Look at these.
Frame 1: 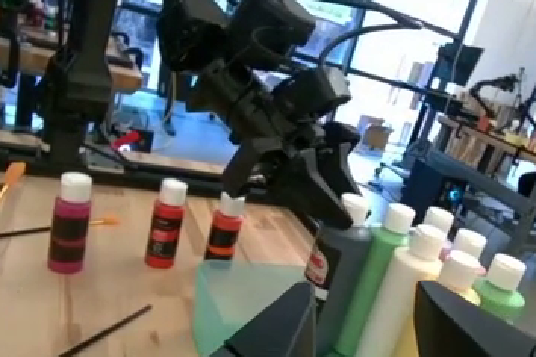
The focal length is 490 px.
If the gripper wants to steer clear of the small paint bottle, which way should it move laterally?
right

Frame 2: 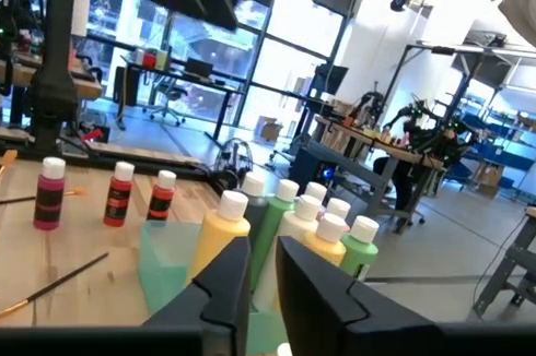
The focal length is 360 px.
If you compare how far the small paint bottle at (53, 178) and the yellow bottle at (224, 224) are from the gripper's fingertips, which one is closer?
the yellow bottle

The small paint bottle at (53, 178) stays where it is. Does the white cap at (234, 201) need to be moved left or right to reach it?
left

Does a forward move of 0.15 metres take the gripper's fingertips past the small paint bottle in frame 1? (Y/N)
N

